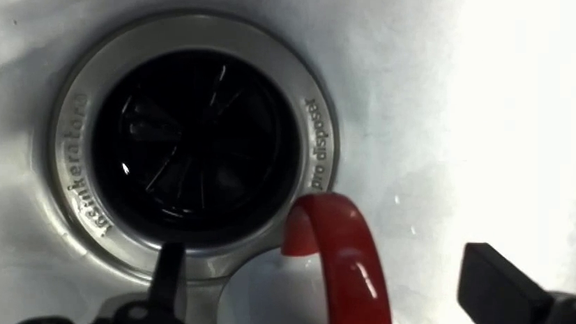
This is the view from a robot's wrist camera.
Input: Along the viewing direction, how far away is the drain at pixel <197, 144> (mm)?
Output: 225 mm
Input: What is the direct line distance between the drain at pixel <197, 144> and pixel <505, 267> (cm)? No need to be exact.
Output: 13 cm
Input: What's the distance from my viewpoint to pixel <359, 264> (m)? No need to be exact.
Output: 0.14 m
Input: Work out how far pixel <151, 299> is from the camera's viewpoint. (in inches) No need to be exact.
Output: 5 in
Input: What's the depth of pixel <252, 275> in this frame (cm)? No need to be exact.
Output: 22 cm
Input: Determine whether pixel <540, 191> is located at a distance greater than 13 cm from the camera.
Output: yes
